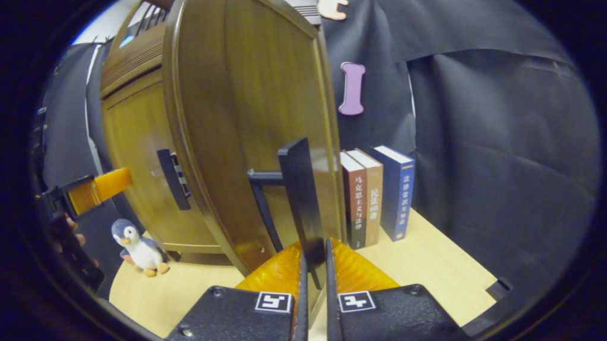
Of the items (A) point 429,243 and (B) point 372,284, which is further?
(A) point 429,243

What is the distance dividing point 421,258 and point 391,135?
2.465ft

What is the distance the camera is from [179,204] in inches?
12.81

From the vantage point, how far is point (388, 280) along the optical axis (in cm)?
7.3

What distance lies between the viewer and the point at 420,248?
415mm

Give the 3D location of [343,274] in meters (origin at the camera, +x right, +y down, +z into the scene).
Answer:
(0.020, 0.063, 0.085)

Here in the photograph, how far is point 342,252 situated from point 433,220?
39.33 inches

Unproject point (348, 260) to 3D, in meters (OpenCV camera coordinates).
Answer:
(0.026, 0.061, 0.100)

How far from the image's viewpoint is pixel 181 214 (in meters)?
0.383

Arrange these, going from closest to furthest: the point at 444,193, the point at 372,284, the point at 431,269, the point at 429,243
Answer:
1. the point at 372,284
2. the point at 431,269
3. the point at 429,243
4. the point at 444,193

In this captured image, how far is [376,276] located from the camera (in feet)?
0.256

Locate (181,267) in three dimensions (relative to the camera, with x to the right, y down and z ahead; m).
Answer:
(-0.415, 0.373, 0.464)

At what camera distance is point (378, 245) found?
0.486 meters

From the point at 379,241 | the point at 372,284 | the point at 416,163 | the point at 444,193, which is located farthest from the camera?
the point at 416,163

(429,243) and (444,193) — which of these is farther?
(444,193)

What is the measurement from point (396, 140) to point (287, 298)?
1.043 meters

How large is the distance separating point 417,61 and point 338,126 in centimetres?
57.0

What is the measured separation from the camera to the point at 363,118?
90.3 cm

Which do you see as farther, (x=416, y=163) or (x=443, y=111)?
(x=416, y=163)

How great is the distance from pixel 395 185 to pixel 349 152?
0.551ft

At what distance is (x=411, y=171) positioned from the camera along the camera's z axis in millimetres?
382

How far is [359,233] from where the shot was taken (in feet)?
1.558

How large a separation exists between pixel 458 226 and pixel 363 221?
1.892 feet
